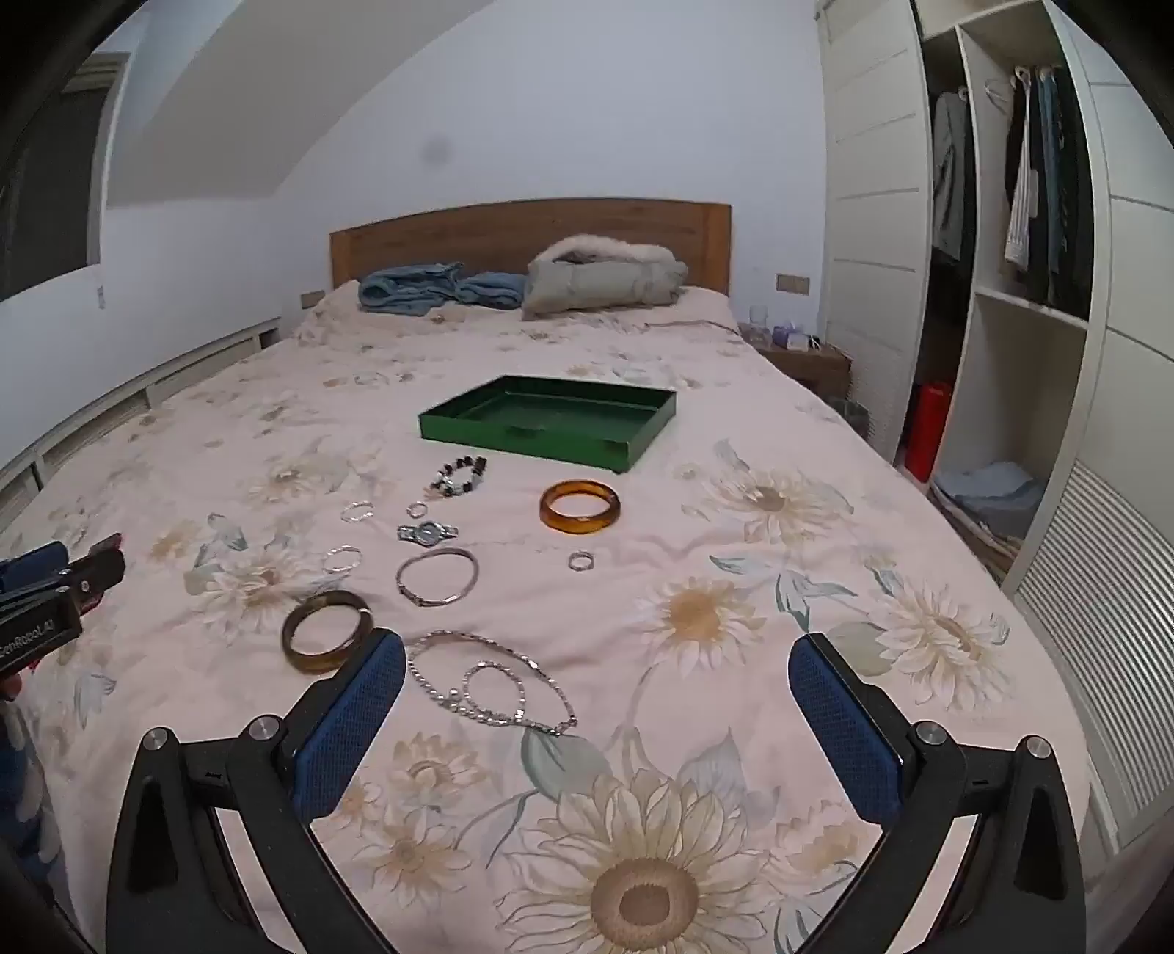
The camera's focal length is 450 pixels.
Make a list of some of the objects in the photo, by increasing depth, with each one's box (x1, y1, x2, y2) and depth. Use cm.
- silver necklace: [407, 630, 577, 736], 24.5 cm
- dark brown bangle: [281, 590, 373, 674], 25.6 cm
- silver ring: [568, 551, 595, 572], 35.8 cm
- amber bangle: [539, 480, 621, 535], 39.5 cm
- green tray: [419, 376, 676, 473], 60.7 cm
- red cylinder: [905, 382, 952, 483], 119.5 cm
- gray pillow: [522, 261, 688, 318], 136.0 cm
- folded blue cloth: [359, 263, 526, 316], 149.0 cm

